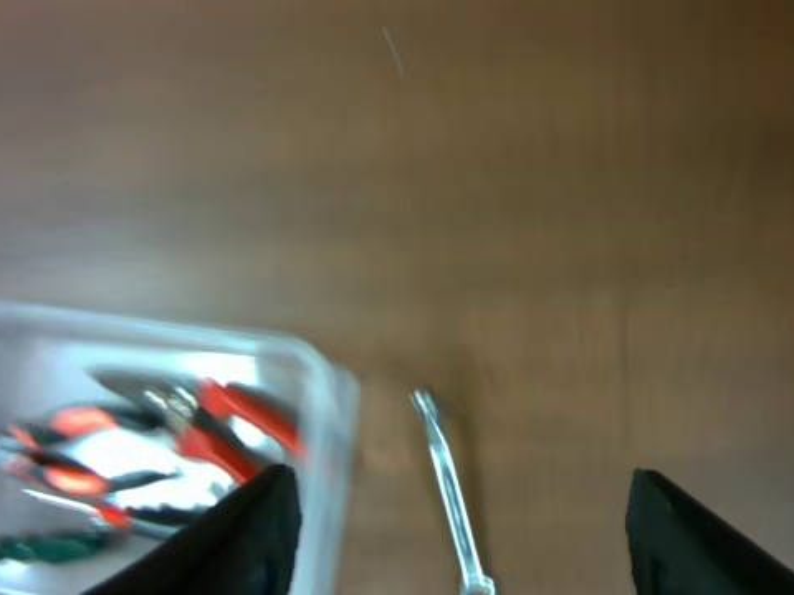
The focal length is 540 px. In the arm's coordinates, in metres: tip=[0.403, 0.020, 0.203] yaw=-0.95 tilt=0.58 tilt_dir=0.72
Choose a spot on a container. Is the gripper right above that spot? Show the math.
Container: at (20, 349)
Where the gripper would land: (488, 411)
Error right in the picture ≈ -0.303 m
Error up in the picture ≈ 0.036 m
Picture right, in the arm's axes = (cos(yaw), sin(yaw)) = (cos(-0.95), sin(-0.95)) = (0.582, -0.813)
Picture up, in the arm's axes = (-sin(yaw), cos(yaw)) = (0.813, 0.582)
Move = error right × picture right + error up × picture up = -0.303 × (0.582, -0.813) + 0.036 × (0.813, 0.582) = (-0.147, 0.267) m
Target = tip + move = (0.403, 0.020) + (-0.147, 0.267) = (0.256, 0.287) m
Length of the move = √((-0.147)² + 0.267²) = 0.305 m
Lined up (within 0.02 m)? 0.305 ≥ 0.02, so no
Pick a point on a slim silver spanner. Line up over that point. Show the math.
Slim silver spanner: at (445, 476)
Where the gripper would land: (488, 411)
Error right in the picture ≈ -0.024 m
Error up in the picture ≈ -0.037 m
Picture right, in the arm's axes = (cos(yaw), sin(yaw)) = (cos(-0.95), sin(-0.95)) = (0.582, -0.813)
Picture up, in the arm's axes = (-sin(yaw), cos(yaw)) = (0.813, 0.582)
Move = error right × picture right + error up × picture up = -0.024 × (0.582, -0.813) + (-0.037) × (0.813, 0.582) = (-0.044, -0.002) m
Target = tip + move = (0.403, 0.020) + (-0.044, -0.002) = (0.359, 0.018) m
Length of the move = √((-0.044)² + (-0.002)²) = 0.044 m
Lined up before moving (within 0.02 m)? 0.044 ≥ 0.02, so no
